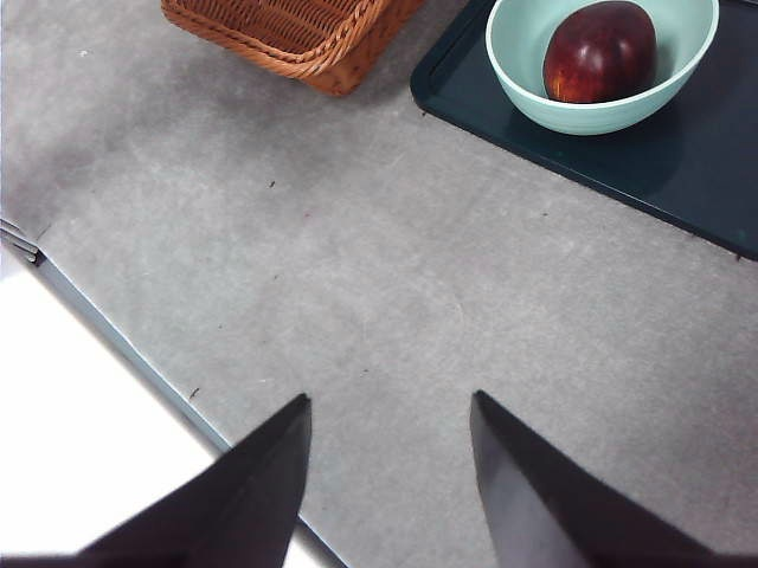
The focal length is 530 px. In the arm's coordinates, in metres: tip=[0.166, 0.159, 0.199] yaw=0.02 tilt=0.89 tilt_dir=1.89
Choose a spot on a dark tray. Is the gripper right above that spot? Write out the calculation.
Dark tray: pixel (682, 166)
Going straight down, the gripper lands at: (503, 488)
Gap right in the picture ≈ 0.117 m
Gap up in the picture ≈ 0.170 m
Picture right, in the arm's axes = (cos(yaw), sin(yaw)) = (cos(0.02), sin(0.02)) = (1.000, 0.020)
Picture up, in the arm's axes = (-sin(yaw), cos(yaw)) = (-0.020, 1.000)
Move = gap right · picture right + gap up · picture up = 0.117 · (1.000, 0.020) + 0.170 · (-0.020, 1.000) = (0.114, 0.172) m
New position = tip + move = (0.166, 0.159) + (0.114, 0.172) = (0.280, 0.331) m
Distance to move = √(0.114² + 0.172²) = 0.206 m
Lined up (within 0.02 m)? 0.206 ≥ 0.02, so no
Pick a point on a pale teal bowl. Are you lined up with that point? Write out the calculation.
Pale teal bowl: pixel (522, 26)
Going straight down, the gripper lands at: (503, 488)
Gap right in the picture ≈ 0.042 m
Gap up in the picture ≈ 0.265 m
Picture right, in the arm's axes = (cos(yaw), sin(yaw)) = (cos(0.02), sin(0.02)) = (1.000, 0.020)
Picture up, in the arm's axes = (-sin(yaw), cos(yaw)) = (-0.020, 1.000)
Move = gap right · picture right + gap up · picture up = 0.042 · (1.000, 0.020) + 0.265 · (-0.020, 1.000) = (0.037, 0.266) m
New position = tip + move = (0.166, 0.159) + (0.037, 0.266) = (0.203, 0.425) m
Distance to move = √(0.037² + 0.266²) = 0.269 m
Lined up (within 0.02 m)? 0.269 ≥ 0.02, so no
